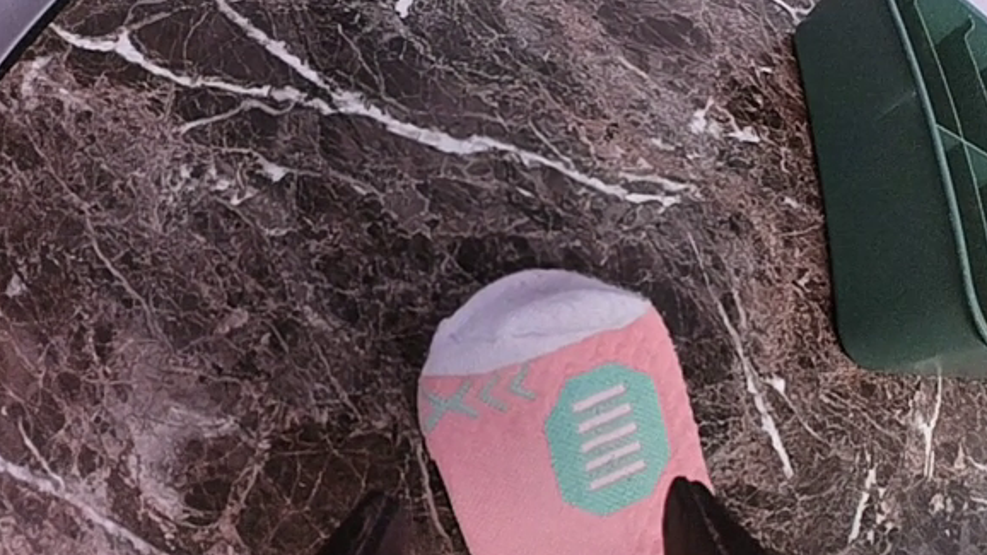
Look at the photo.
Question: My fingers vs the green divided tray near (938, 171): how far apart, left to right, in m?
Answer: right: 0.169m

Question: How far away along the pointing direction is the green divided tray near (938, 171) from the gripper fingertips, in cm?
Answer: 12.7cm

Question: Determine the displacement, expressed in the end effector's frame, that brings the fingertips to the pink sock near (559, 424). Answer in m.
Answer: right: 0.009m / down: 0.049m / forward: 0.070m

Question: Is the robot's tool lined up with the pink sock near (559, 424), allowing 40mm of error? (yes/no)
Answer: no

